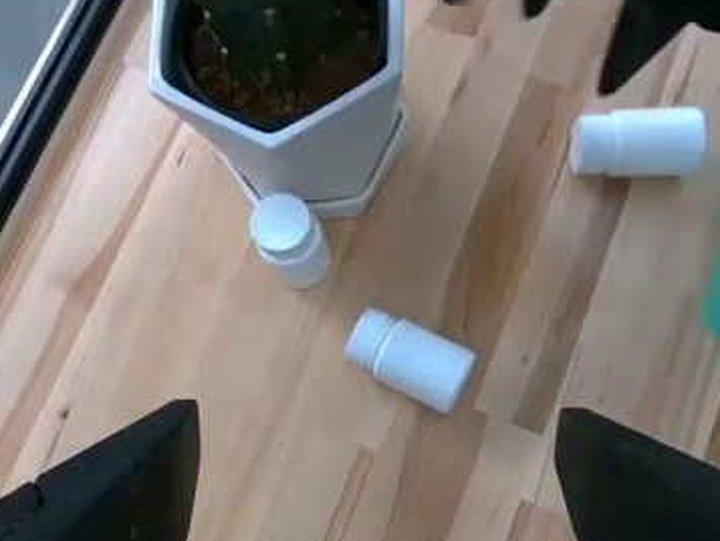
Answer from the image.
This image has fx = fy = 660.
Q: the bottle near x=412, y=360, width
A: 3.8cm
